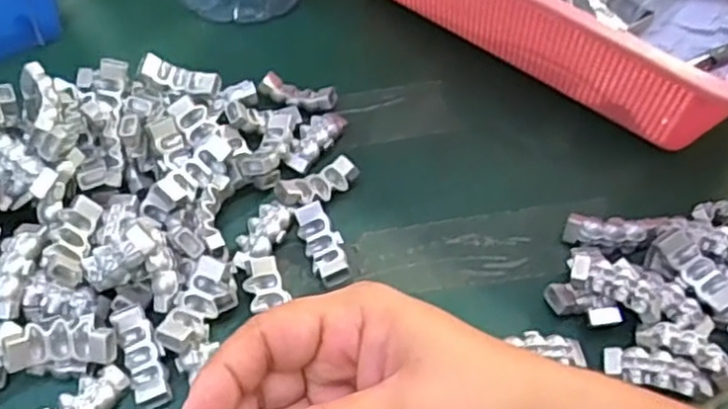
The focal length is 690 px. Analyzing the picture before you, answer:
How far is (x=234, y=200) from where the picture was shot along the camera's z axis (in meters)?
0.38

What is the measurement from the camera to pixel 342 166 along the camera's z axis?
1.276 feet

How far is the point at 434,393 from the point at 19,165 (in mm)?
229

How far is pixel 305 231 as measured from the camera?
1.218 feet

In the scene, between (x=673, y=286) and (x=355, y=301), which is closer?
(x=355, y=301)

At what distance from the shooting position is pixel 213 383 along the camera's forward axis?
22.4 centimetres

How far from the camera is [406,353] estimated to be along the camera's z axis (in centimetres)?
22.9

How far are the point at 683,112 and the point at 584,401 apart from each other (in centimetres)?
21.0

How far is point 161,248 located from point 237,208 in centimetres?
6.4

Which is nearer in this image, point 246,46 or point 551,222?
point 551,222

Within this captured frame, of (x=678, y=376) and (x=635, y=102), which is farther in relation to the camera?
(x=635, y=102)

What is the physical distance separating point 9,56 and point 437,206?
29.1cm

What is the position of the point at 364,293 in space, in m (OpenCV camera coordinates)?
(0.000, 0.031, 0.240)

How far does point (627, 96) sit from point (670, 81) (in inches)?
1.43

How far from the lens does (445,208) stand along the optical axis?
40.0cm

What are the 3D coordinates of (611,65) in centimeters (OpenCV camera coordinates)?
(14.0, -7.9, 39.7)

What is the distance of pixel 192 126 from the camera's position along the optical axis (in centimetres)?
38.5

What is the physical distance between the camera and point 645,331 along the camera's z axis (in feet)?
1.14

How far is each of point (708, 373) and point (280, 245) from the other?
0.710 ft

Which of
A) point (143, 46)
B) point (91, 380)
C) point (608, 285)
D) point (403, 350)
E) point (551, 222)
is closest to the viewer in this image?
point (403, 350)

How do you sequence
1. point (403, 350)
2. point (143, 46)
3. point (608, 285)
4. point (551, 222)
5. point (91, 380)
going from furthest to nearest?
point (143, 46) > point (551, 222) > point (608, 285) > point (91, 380) > point (403, 350)

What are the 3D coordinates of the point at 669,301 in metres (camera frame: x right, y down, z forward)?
(0.152, 0.048, 0.356)

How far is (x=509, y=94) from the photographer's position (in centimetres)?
45.0
